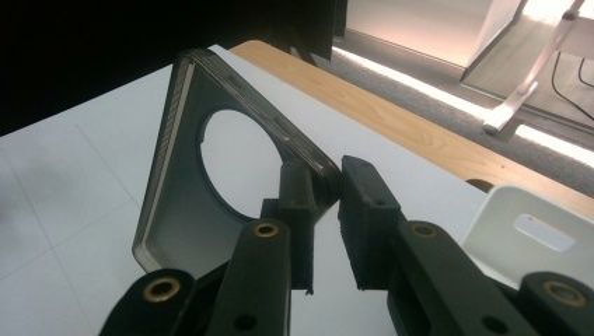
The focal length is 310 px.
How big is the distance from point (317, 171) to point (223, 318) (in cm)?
6.1

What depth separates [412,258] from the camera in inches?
2.49

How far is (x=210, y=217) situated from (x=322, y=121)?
0.321 m

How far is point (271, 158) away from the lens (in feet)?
1.342

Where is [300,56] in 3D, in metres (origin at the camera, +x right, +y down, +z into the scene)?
(0.026, -0.595, 1.614)

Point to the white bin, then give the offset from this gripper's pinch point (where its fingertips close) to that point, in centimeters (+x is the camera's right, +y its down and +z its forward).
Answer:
(535, 231), offset (18.4, 4.3, 13.1)

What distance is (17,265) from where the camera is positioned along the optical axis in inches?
12.58

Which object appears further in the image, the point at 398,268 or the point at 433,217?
the point at 433,217

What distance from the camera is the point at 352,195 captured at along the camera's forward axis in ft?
0.292

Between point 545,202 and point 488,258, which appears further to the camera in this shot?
point 488,258

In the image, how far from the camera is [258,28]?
4.613ft

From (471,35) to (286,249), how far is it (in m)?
1.770

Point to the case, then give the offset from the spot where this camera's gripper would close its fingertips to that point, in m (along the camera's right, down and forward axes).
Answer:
(171, 210), offset (-0.079, 0.016, 0.059)

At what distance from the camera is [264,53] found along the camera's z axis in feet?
2.086

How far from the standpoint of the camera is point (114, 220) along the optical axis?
0.353 meters

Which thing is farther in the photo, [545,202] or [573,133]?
[573,133]

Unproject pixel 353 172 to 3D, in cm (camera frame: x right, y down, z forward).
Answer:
(1.8, 0.1, 9.4)

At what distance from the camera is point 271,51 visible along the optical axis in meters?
0.645

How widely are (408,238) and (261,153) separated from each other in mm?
357
